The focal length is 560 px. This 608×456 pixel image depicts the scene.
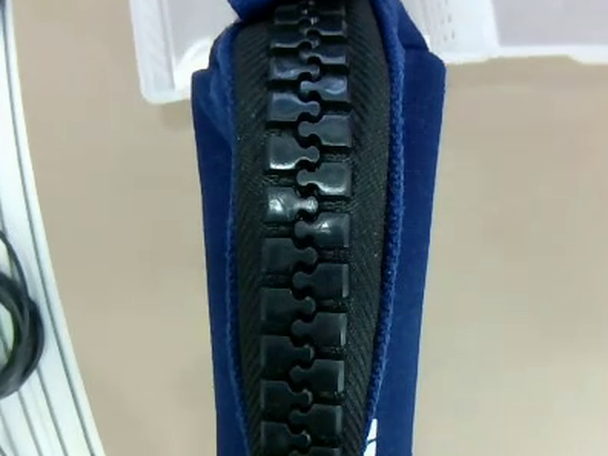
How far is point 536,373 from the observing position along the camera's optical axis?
442 mm

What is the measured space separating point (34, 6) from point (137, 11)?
0.401 feet

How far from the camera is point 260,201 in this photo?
0.08m

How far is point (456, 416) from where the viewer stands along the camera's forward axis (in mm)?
436

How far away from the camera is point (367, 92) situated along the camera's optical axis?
0.267 feet

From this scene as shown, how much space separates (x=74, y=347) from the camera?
38.8 cm

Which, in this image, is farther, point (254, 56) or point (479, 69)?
point (479, 69)

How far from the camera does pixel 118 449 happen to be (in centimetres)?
40.0

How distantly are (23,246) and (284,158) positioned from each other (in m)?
0.51

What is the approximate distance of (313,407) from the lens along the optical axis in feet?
0.26

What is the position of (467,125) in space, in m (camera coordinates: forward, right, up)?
(0.409, 0.124, 0.080)

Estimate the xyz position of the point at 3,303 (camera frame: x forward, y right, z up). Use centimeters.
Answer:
(48.8, -29.3, -6.8)

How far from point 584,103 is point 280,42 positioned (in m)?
0.42

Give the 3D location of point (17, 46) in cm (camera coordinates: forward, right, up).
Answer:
(35.8, -20.8, 13.6)

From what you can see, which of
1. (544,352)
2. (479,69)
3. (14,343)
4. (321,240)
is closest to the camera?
(321,240)

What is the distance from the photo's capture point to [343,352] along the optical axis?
7.8 cm

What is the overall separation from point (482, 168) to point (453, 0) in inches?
5.16

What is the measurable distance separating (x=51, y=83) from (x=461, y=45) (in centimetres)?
28.5

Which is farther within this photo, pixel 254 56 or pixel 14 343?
pixel 14 343

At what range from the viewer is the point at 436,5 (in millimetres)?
372

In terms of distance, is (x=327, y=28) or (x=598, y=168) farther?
(x=598, y=168)

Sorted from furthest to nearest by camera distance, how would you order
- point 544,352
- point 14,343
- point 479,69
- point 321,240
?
1. point 14,343
2. point 544,352
3. point 479,69
4. point 321,240

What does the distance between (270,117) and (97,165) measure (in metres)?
0.33
